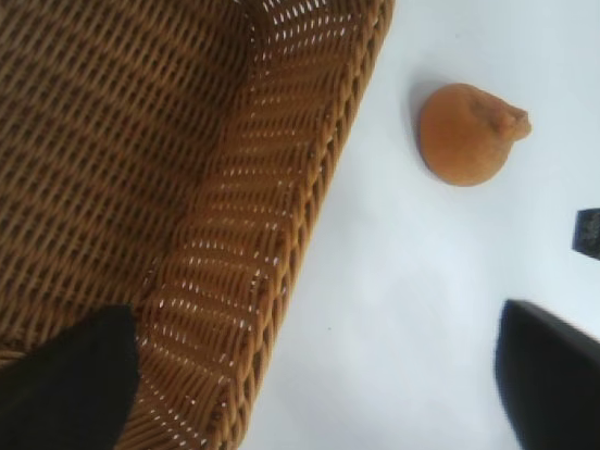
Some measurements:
How far into the scene is the spot at pixel (50, 369), counting from the camera? Roughly is fine.
=> about 91 mm
How far into the scene is the spot at pixel (359, 21), counting from the camera? Roughly is fine.
=> about 275 mm
How far into the scene is the spot at pixel (452, 286), counting from the camera? Roughly is fine.
=> about 451 mm
How far into the scene is the spot at pixel (553, 96), counting from the camera? Roughly is fine.
=> about 532 mm
How far into the scene is the spot at pixel (250, 340), counting from the camera? Roughly is fine.
=> about 236 mm
How far into the scene is the spot at pixel (391, 35), counting from the camera? Roughly is fine.
=> about 409 mm
I want to know how far the spot at pixel (205, 335) is from the camera. Roughly is fine.
=> about 257 mm
